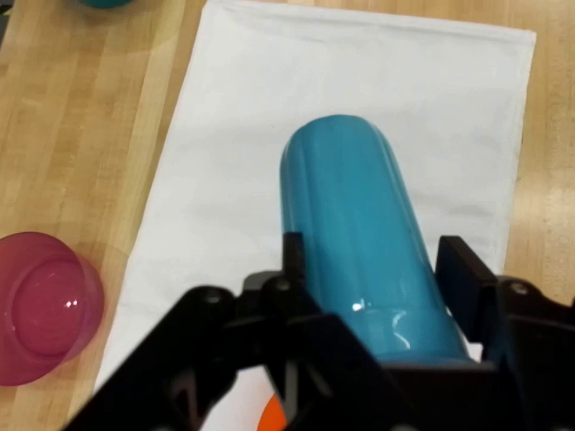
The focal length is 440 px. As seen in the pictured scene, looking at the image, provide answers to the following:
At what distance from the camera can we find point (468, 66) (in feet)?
1.27

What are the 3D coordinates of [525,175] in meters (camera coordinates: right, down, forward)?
(0.198, -0.033, 0.362)

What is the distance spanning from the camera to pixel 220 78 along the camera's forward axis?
430 mm

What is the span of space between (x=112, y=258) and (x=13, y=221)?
121 mm

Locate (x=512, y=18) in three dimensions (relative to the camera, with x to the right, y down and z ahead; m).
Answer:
(0.204, -0.179, 0.396)

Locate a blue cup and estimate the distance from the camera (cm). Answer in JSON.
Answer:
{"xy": [352, 203], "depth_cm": 16.7}

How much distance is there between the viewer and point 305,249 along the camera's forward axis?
0.537 ft

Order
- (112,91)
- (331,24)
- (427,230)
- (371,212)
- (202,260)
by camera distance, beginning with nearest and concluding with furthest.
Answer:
(371,212) → (427,230) → (202,260) → (331,24) → (112,91)

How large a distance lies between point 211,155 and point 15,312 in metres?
0.24

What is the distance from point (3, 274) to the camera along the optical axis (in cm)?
41.0

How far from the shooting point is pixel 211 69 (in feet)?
1.42

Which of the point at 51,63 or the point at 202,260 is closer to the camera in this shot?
the point at 202,260

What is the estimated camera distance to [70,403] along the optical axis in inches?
15.35

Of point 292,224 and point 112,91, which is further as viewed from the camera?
point 112,91

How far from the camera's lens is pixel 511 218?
35.5 cm

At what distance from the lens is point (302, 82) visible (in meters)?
0.41

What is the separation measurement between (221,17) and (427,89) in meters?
0.22

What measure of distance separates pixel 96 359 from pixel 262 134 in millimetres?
252
